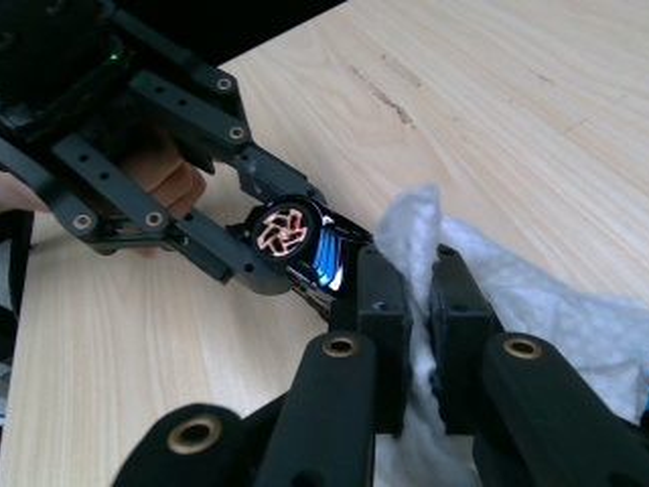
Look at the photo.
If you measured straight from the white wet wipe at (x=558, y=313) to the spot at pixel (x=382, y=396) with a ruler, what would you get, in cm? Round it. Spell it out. five centimetres
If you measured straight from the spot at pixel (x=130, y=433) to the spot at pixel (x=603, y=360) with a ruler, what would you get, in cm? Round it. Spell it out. nineteen centimetres
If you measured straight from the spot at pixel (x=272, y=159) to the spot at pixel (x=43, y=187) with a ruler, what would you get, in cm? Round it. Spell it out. eight centimetres
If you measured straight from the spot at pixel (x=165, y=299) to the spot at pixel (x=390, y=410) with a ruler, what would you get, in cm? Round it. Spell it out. twenty centimetres
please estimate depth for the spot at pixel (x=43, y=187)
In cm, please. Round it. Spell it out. fifteen centimetres
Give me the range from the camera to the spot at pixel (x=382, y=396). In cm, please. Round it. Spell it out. eight centimetres
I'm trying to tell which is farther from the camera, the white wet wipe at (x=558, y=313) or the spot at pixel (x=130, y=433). the spot at pixel (x=130, y=433)
